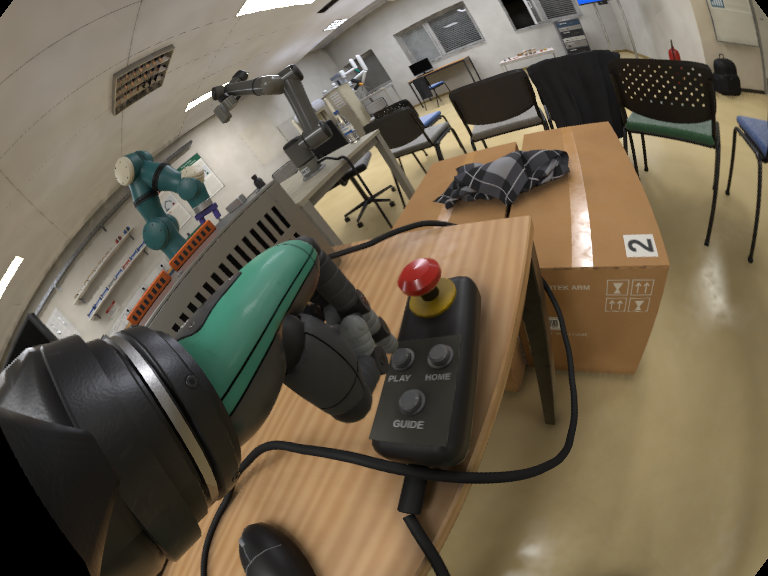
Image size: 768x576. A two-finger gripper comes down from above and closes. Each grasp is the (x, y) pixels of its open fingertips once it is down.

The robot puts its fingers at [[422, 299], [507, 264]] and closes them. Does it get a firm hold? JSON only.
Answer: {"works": false, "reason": "finger_hits_object"}

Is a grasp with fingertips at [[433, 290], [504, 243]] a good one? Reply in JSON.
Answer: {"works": false, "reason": "finger_hits_object"}

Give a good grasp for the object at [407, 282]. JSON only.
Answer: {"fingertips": [[402, 315], [461, 277]]}

